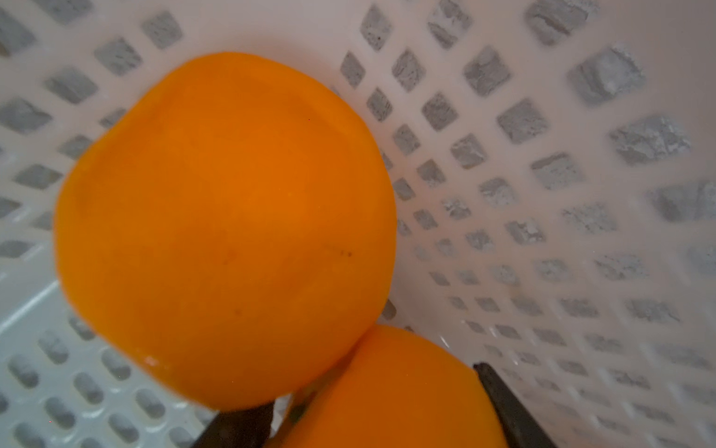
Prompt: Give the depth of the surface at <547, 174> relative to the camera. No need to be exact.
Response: 0.06m

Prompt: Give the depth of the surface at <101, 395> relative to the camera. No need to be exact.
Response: 0.10m

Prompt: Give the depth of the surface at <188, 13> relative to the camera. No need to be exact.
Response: 0.06m

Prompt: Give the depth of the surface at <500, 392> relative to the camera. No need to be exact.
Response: 0.07m

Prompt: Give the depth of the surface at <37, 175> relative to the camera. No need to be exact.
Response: 0.07m

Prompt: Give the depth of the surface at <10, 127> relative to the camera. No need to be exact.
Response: 0.06m

